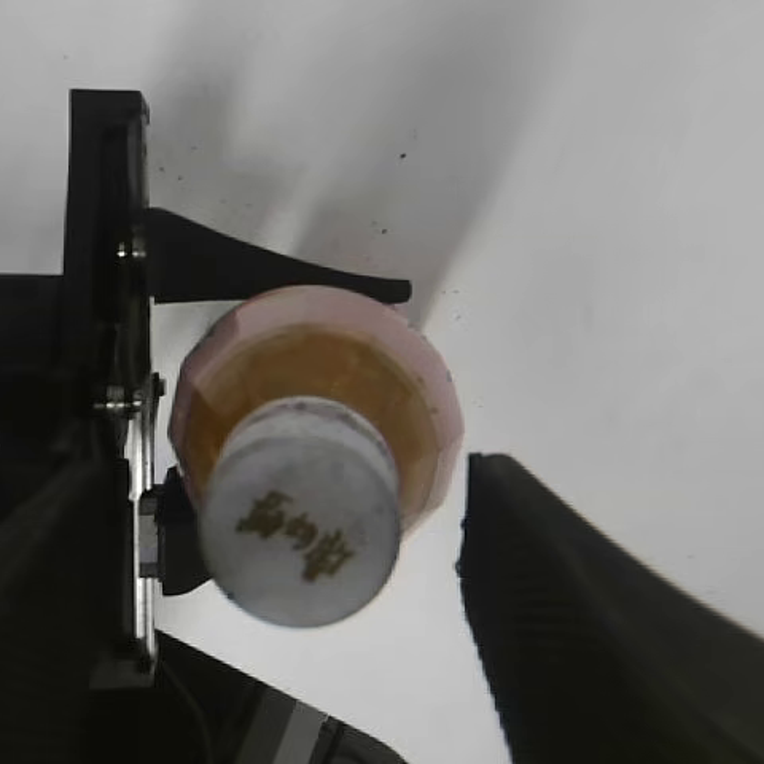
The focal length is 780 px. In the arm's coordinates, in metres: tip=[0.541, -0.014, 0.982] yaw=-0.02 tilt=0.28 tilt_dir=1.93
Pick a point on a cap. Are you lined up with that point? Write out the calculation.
Cap: at (303, 535)
Going straight down, the gripper lands at: (289, 517)
Gap right in the image ≈ 0.004 m
Gap up in the image ≈ 0.005 m (as if seen from straight overhead; perspective puts the point's pixel below the landing spot)
Image right, in the arm's axes = (cos(yaw), sin(yaw)) = (cos(-0.02), sin(-0.02)) = (1.000, -0.020)
Image up, in the arm's axes = (-sin(yaw), cos(yaw)) = (0.020, 1.000)
Move = gap right × image right + gap up × image up = 0.004 × (1.000, -0.020) + 0.005 × (0.020, 1.000) = (0.004, 0.005) m
New position = tip + move = (0.541, -0.014) + (0.004, 0.005) = (0.545, -0.009) m
Distance to move = √(0.004² + 0.005²) = 0.006 m
Lined up (within 0.02 m)? 0.006 < 0.02, so yes
